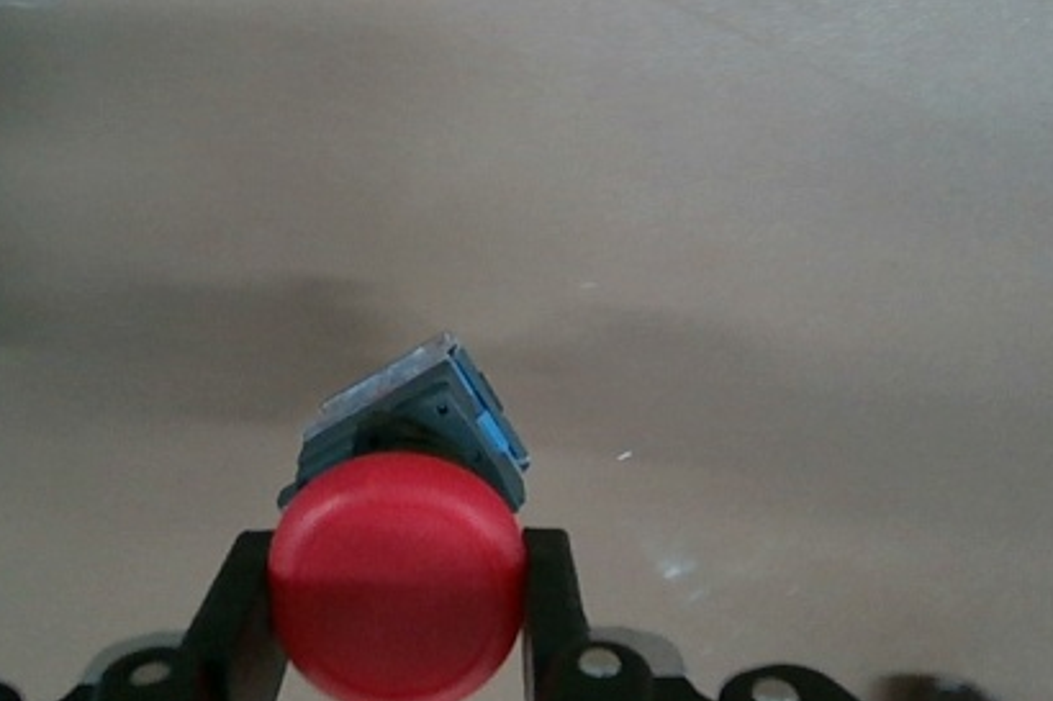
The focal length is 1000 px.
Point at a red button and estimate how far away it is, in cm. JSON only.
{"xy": [396, 558], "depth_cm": 14.4}
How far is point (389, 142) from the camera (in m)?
0.260
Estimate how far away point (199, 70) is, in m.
0.256
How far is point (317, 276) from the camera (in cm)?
26.7
